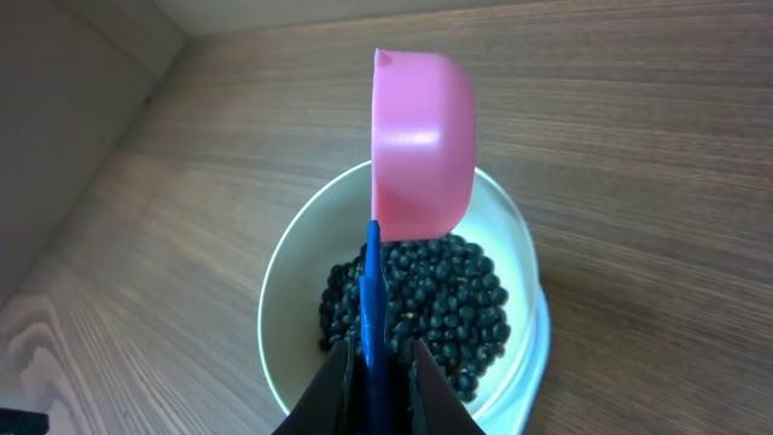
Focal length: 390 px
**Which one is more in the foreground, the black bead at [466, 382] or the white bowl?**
black bead

